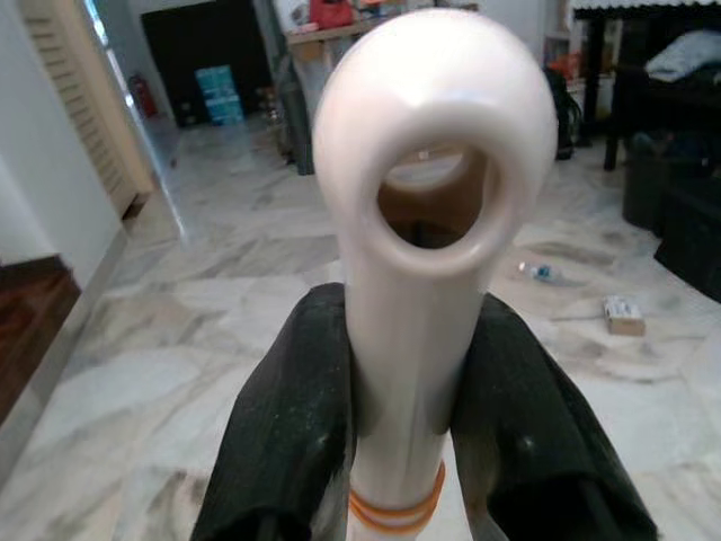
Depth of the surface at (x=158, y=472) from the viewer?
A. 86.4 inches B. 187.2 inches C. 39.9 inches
C.

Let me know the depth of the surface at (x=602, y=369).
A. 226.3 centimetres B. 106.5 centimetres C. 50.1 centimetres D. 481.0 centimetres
B.

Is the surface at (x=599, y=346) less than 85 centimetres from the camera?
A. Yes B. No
B.

